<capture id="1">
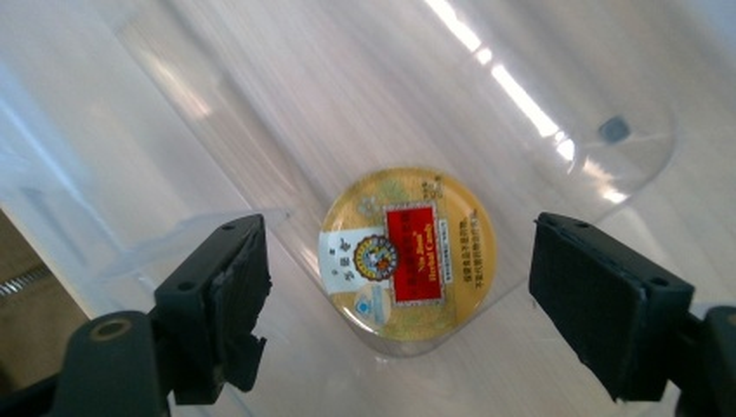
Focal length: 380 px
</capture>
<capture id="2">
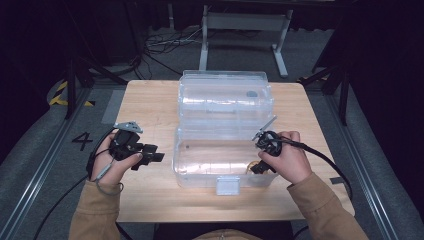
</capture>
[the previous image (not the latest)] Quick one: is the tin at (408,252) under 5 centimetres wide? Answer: no
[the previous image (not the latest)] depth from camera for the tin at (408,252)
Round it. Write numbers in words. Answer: fifteen centimetres
